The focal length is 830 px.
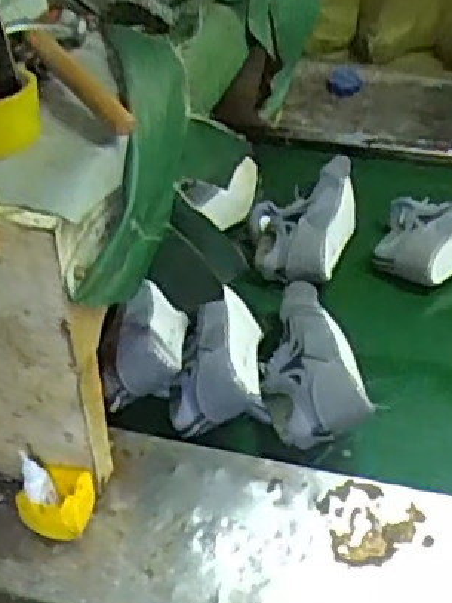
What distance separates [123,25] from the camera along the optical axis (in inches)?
37.03

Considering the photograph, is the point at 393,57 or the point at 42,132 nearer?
the point at 42,132

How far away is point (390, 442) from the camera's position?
1.00m

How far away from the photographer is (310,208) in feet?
4.06

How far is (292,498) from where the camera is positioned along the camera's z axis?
874 millimetres

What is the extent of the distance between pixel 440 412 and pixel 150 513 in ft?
1.34

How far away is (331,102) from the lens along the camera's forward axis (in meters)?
1.55

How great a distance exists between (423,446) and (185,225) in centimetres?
40.3

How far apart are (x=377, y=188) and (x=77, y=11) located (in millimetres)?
577

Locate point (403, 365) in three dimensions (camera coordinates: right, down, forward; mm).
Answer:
(241, 87, 1119)

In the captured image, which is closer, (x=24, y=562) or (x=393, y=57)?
(x=24, y=562)

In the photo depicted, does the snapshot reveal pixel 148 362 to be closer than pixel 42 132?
No

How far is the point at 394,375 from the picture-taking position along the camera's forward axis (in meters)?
1.10

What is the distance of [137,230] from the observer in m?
0.79

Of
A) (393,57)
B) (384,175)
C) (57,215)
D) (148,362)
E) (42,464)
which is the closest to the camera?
(57,215)

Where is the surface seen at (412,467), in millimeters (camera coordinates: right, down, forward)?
(229, 204, 1004)

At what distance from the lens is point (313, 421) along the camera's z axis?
91.8 centimetres

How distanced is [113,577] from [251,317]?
429mm

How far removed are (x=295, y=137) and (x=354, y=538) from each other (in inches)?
32.71

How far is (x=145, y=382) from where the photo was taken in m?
1.01

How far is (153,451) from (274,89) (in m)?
0.55

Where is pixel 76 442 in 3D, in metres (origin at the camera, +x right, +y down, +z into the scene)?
(-0.148, 0.139, 0.808)

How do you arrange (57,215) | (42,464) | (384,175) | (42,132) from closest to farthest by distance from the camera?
(57,215) → (42,132) → (42,464) → (384,175)
